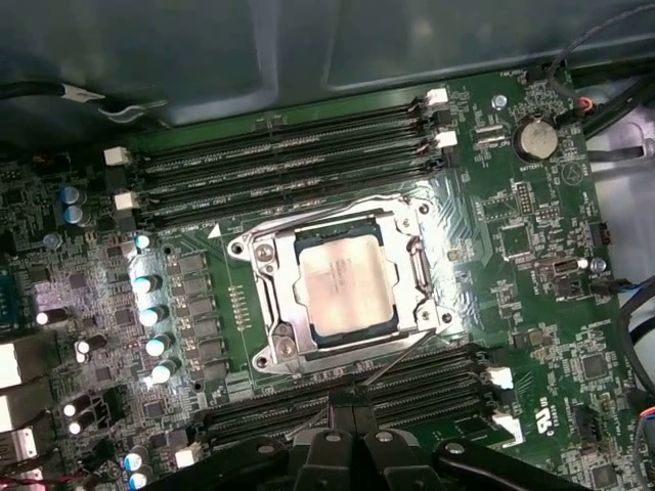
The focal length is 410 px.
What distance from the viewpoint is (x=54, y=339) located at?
7.29 inches

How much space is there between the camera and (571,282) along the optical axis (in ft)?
0.694

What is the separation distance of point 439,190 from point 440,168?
0.58 inches

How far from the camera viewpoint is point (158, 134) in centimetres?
19.1

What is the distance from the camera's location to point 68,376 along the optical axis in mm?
186

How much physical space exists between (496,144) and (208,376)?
0.184 meters

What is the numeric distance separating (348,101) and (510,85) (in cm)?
8.7

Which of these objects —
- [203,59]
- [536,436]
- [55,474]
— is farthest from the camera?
[536,436]

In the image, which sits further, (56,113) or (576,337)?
(576,337)

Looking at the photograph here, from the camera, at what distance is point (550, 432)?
210 mm

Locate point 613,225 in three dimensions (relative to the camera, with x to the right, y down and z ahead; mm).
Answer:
(166, -14, 231)

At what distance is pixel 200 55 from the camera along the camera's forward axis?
0.144 meters

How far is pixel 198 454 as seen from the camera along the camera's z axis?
0.580 feet

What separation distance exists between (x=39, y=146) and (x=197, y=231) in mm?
78

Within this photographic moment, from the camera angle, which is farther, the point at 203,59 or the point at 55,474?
the point at 55,474

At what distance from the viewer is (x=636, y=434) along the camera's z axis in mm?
212

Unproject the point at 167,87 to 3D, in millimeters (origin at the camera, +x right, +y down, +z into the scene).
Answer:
(-64, -66, 163)

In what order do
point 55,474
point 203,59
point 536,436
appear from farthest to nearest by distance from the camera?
point 536,436
point 55,474
point 203,59

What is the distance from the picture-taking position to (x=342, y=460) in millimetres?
95

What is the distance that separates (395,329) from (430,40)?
5.06 inches

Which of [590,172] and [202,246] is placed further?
[590,172]

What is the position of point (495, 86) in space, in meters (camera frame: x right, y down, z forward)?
(0.089, -0.085, 0.210)

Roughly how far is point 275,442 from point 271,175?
0.124 metres
